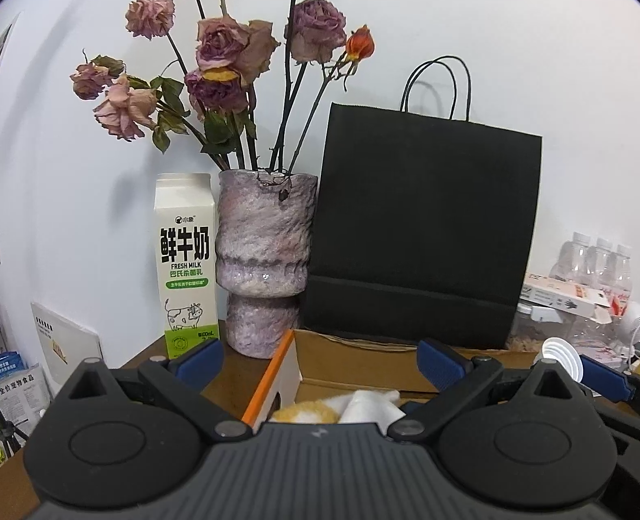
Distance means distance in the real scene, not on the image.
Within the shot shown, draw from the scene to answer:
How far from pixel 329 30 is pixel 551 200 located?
0.403 metres

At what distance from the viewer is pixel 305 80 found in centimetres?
40.6

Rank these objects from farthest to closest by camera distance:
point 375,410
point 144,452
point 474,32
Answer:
point 474,32 > point 375,410 > point 144,452

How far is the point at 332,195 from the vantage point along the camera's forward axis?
33.1cm

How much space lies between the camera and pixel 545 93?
33.2 centimetres

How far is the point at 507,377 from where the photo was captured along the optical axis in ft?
0.271

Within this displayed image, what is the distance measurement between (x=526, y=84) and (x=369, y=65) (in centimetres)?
25.7

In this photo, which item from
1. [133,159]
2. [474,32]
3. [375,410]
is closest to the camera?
[375,410]

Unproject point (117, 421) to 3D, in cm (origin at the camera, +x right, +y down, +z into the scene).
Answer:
(-4.7, 3.7, 5.1)

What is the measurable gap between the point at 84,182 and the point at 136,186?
0.633 feet

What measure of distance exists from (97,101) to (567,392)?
82.6cm

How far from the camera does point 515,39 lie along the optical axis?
319 mm

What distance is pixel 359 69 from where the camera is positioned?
38.8 centimetres

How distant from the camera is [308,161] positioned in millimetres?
438

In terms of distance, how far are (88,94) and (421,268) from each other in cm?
50.7

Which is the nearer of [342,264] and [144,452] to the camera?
[144,452]

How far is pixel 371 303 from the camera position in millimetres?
343

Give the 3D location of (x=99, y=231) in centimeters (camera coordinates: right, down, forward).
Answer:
(-49.4, -6.5, 54.6)

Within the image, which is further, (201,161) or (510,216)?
(201,161)

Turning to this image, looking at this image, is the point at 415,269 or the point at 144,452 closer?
the point at 144,452

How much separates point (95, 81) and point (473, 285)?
0.557m

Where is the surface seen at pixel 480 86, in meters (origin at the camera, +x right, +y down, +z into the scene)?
(0.242, -0.264, 0.358)

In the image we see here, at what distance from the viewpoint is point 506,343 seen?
0.325 meters
